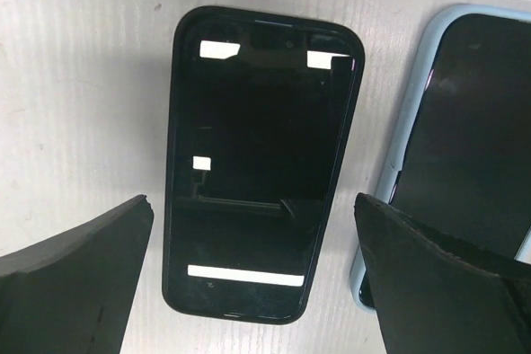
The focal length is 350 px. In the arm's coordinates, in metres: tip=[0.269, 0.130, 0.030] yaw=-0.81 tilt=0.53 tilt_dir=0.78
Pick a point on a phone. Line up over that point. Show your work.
Phone: at (266, 84)
Where the gripper would land: (253, 186)
Gap right in the image ~ 0.006 m
Gap up in the image ~ 0.048 m
Image right, in the arm's axes = (cos(yaw), sin(yaw)) = (cos(-0.81), sin(-0.81)) = (0.689, -0.724)
Image up, in the arm's axes = (-sin(yaw), cos(yaw)) = (0.724, 0.689)
Move = gap right * image right + gap up * image up = 0.006 * (0.689, -0.724) + 0.048 * (0.724, 0.689) = (0.039, 0.029) m
Target = tip + move = (0.269, 0.130) + (0.039, 0.029) = (0.308, 0.159) m
Length of the move = sqrt(0.039**2 + 0.029**2) = 0.049 m
Lined up already (within 0.02 m)? 0.049 >= 0.02, so no
